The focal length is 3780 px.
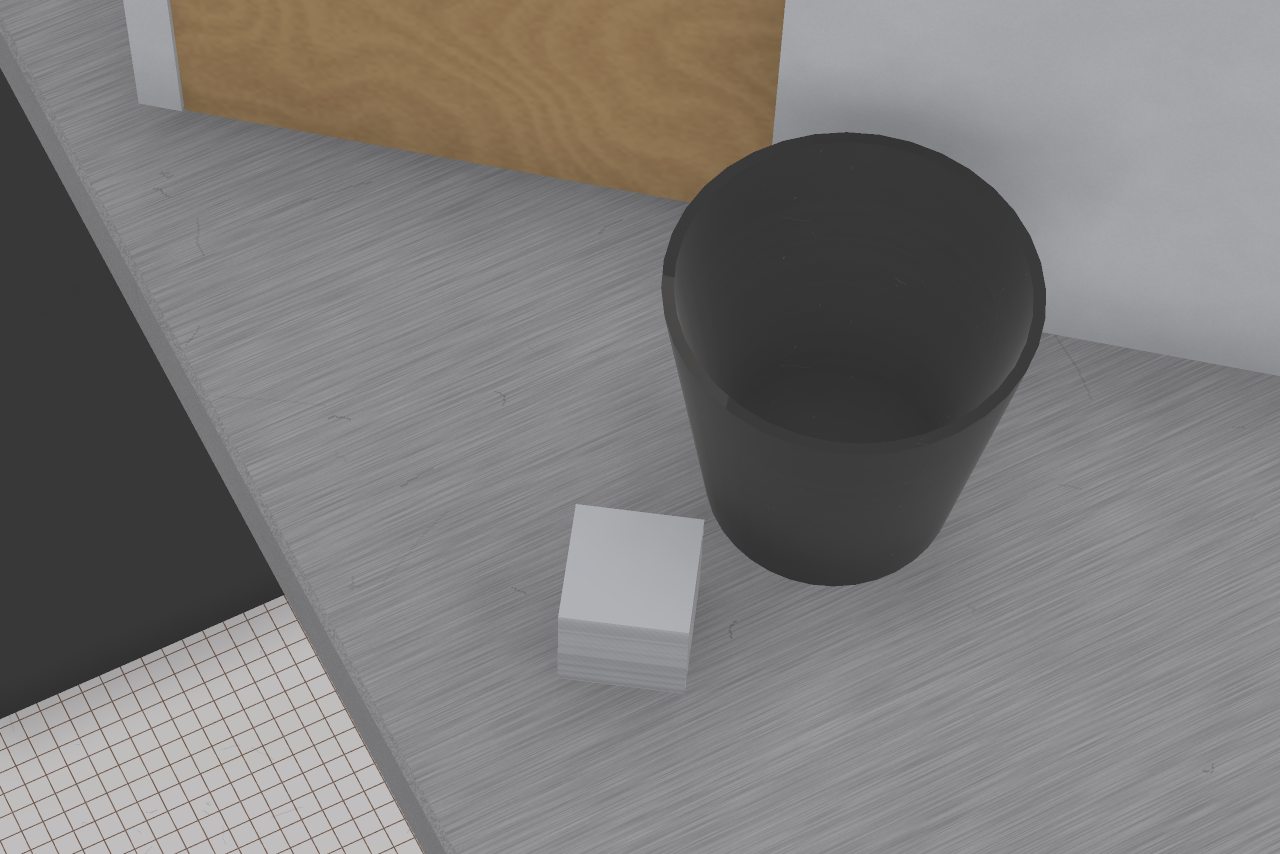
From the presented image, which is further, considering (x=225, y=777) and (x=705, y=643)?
(x=225, y=777)

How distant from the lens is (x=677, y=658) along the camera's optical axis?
923mm

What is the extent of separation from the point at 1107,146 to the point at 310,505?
221mm

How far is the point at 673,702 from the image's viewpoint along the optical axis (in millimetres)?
937

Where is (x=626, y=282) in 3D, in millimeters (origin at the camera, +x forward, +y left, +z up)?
(1002, 4, 38)

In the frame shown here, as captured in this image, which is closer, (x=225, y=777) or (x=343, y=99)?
(x=343, y=99)

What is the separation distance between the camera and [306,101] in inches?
39.44

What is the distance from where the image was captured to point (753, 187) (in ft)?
3.021

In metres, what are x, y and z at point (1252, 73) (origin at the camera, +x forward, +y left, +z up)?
(0.887, -0.144, 0.083)

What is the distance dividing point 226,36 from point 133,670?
1.048 metres

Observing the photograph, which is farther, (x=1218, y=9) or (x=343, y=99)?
(x=343, y=99)

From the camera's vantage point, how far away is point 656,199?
1016mm

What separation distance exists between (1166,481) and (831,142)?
13.4cm

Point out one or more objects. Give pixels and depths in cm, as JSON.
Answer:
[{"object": "block", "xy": [629, 598], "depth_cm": 91.6}]

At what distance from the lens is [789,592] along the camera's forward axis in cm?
95.4

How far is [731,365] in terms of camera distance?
3.153 feet

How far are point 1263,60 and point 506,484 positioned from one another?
0.223 m

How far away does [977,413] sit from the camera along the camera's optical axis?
87.9 centimetres
